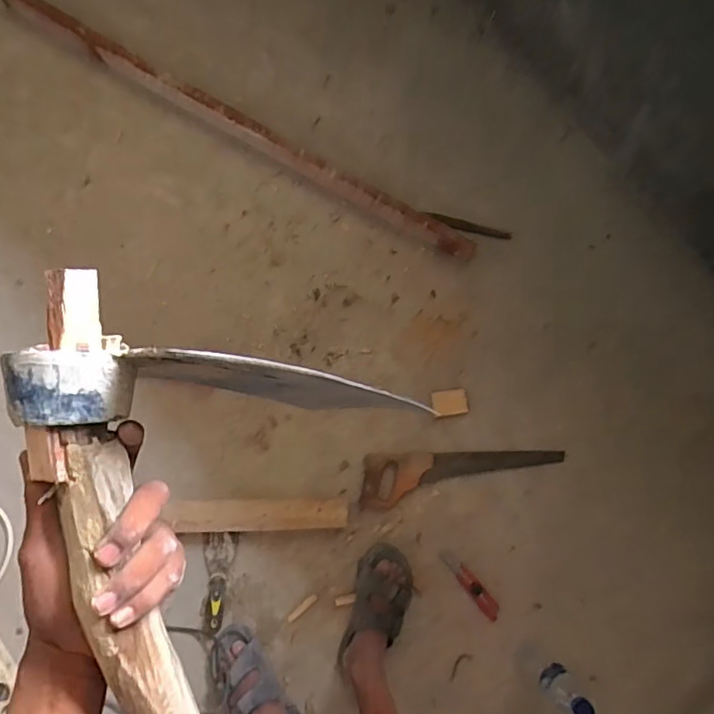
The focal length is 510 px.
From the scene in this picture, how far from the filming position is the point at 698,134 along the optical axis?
948mm

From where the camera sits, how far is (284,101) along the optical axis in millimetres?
1165

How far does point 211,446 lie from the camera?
1063 millimetres

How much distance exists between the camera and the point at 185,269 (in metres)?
1.098

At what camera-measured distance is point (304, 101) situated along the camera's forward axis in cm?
116.2

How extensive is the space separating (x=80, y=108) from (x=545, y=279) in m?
1.147

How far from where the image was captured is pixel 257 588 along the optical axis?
41.64 inches

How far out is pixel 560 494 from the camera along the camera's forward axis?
1.114 metres

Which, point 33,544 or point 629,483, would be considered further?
point 629,483

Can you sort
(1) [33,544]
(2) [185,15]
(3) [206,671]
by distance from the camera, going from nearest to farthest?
(1) [33,544]
(3) [206,671]
(2) [185,15]

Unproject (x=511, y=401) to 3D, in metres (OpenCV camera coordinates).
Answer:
(0.345, 0.099, 1.150)

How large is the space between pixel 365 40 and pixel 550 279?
709 millimetres

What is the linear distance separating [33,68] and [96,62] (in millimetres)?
138

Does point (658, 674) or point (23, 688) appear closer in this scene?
point (23, 688)

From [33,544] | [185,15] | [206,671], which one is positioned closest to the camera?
[33,544]

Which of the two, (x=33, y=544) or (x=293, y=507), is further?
(x=293, y=507)

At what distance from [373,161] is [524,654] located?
1.098 metres

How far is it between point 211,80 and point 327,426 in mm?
820

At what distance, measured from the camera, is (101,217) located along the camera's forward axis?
1106 millimetres

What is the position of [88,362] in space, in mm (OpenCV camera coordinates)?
(-147, 3, 282)

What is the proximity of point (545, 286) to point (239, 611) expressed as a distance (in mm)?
1028

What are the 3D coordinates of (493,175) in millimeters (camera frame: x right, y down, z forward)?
(296, -393, 1114)

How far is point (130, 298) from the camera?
1.071 m
